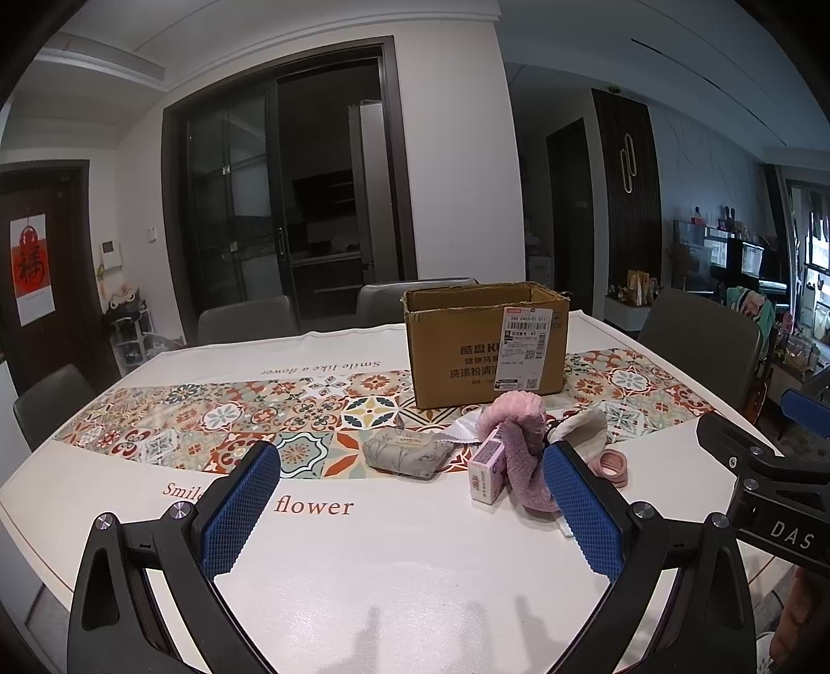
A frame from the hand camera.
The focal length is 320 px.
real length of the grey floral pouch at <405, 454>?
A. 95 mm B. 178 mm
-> A
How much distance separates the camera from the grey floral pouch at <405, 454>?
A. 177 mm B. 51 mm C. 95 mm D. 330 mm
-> D
